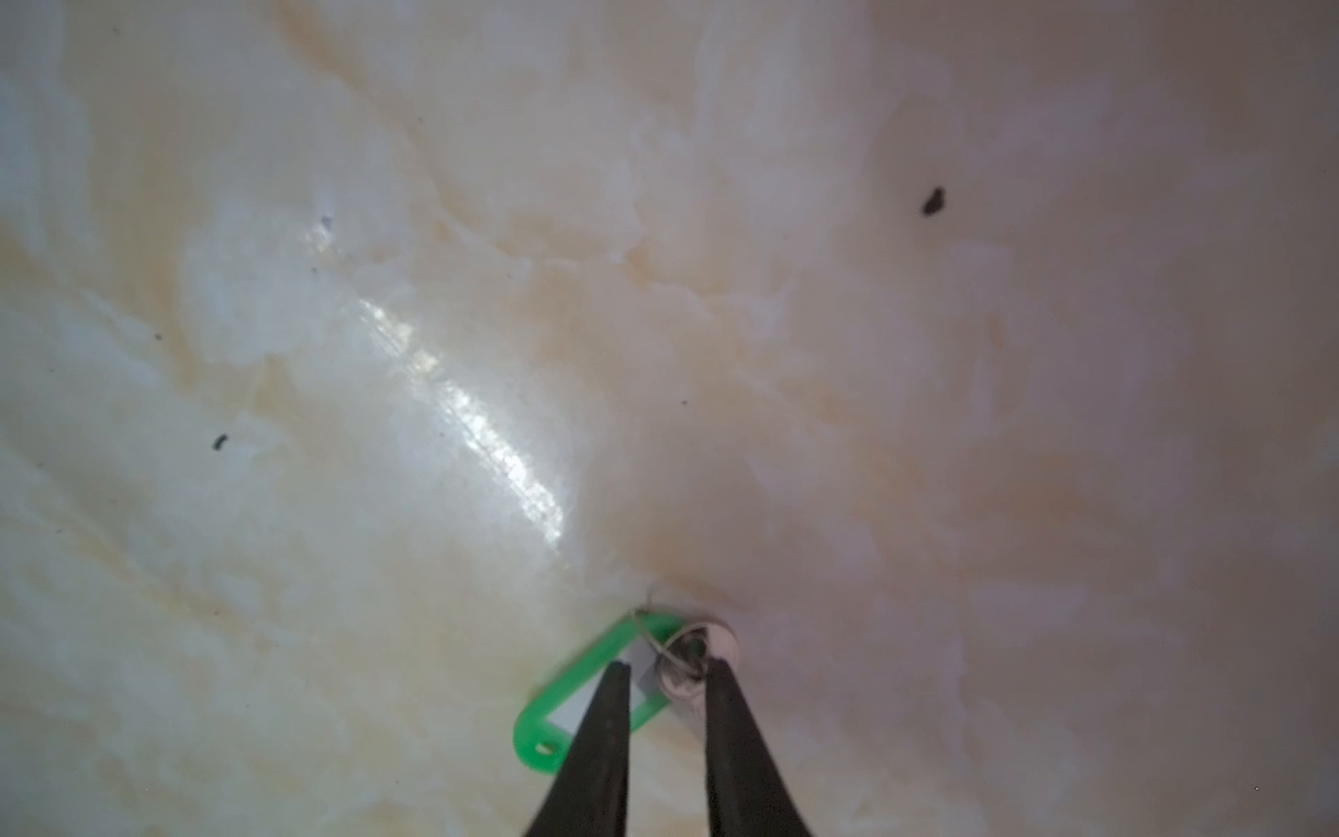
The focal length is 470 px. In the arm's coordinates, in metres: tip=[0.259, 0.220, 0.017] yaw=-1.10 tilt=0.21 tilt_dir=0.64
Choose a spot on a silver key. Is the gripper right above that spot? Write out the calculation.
Silver key: at (692, 656)
Spot straight below the gripper: (661, 661)
Offset right in the image ≈ 0.007 m
Offset up in the image ≈ 0.001 m
Image right, in the arm's axes = (cos(yaw), sin(yaw)) = (cos(-1.10), sin(-1.10)) = (0.454, -0.891)
Image up, in the arm's axes = (-sin(yaw), cos(yaw)) = (0.891, 0.454)
Move = offset right * image right + offset up * image up = 0.007 * (0.454, -0.891) + 0.001 * (0.891, 0.454) = (0.004, -0.006) m
New position = tip + move = (0.259, 0.220) + (0.004, -0.006) = (0.263, 0.214) m
Length of the move = sqrt(0.004^2 + (-0.006)^2) = 0.007 m
Lined up (within 0.02 m)? 0.007 < 0.02, so yes
